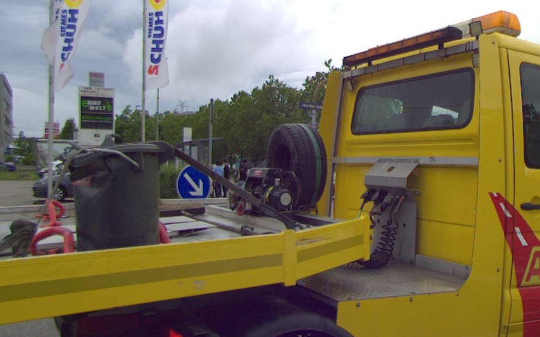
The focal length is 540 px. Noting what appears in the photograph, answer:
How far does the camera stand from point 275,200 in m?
3.63

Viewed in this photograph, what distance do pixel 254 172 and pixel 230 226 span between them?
536 mm

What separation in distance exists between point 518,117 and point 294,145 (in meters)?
1.38

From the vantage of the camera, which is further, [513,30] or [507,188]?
[513,30]

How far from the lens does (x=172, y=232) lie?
2.89 metres

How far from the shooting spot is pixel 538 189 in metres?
3.19

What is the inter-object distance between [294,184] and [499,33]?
155 cm

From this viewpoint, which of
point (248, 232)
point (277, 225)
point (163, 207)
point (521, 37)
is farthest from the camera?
point (163, 207)

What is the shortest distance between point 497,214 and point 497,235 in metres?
0.11

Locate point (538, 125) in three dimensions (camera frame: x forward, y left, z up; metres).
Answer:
(3.16, -1.65, 0.26)

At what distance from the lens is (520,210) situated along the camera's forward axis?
10.1 feet

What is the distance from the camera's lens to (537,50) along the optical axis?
331 centimetres

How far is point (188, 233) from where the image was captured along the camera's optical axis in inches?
117

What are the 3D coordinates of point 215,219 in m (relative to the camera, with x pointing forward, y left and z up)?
(3.30, 0.33, -0.30)

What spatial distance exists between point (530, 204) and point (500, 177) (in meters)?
0.26

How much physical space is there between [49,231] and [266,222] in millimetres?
1070

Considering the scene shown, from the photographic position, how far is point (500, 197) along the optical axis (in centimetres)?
305

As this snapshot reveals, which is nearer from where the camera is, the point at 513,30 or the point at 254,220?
the point at 254,220

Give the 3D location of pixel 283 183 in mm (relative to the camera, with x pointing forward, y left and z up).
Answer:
(3459, -89, -93)

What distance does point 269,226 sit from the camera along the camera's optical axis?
265 cm

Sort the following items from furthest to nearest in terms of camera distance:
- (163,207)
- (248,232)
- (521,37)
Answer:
(163,207)
(521,37)
(248,232)

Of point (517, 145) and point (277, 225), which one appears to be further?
point (517, 145)

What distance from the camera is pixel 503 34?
11.0 feet
